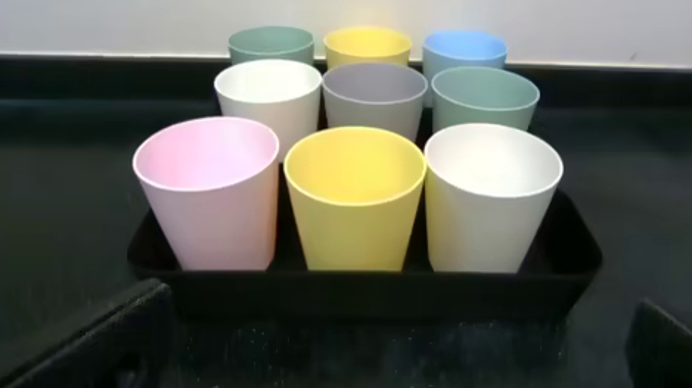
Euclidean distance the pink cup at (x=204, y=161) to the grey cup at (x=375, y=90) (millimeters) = 148
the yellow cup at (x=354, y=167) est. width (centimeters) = 6.5
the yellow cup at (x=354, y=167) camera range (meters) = 0.295
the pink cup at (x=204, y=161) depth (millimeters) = 295
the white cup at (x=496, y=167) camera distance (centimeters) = 30.8
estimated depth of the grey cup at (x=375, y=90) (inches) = 15.0
